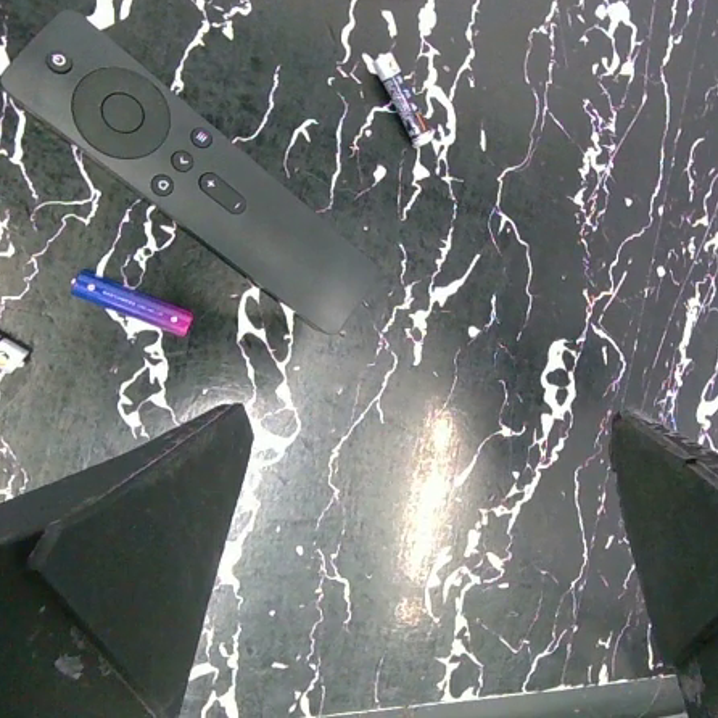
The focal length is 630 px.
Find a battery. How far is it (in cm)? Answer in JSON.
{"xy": [387, 70], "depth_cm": 27.6}
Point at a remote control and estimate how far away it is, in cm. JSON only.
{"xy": [71, 78], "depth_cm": 21.7}
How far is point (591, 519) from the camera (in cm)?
36.9
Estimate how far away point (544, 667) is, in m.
0.36
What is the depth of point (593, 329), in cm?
35.7
